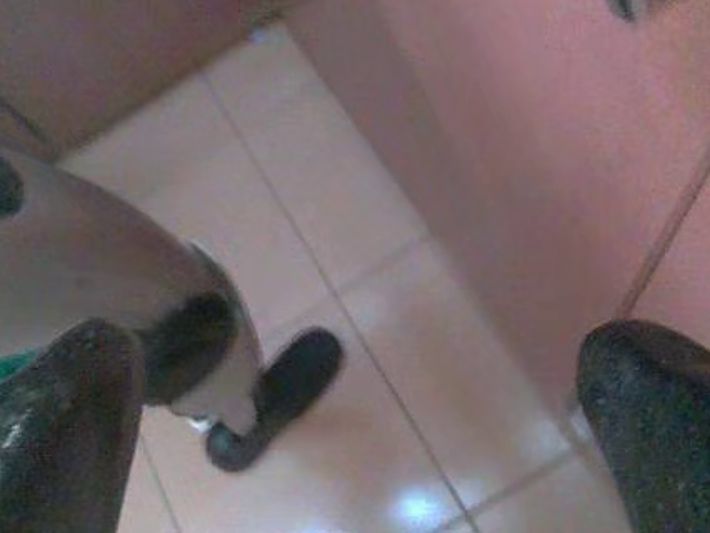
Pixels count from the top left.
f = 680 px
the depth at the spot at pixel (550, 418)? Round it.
~0.71 m.
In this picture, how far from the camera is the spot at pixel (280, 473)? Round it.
~0.75 m.
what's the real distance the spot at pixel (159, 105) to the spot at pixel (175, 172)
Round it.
~0.14 m.
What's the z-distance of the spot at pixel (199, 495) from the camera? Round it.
~0.76 m.
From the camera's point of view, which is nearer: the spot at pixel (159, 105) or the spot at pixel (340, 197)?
The spot at pixel (340, 197).
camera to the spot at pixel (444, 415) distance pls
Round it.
~0.74 m.
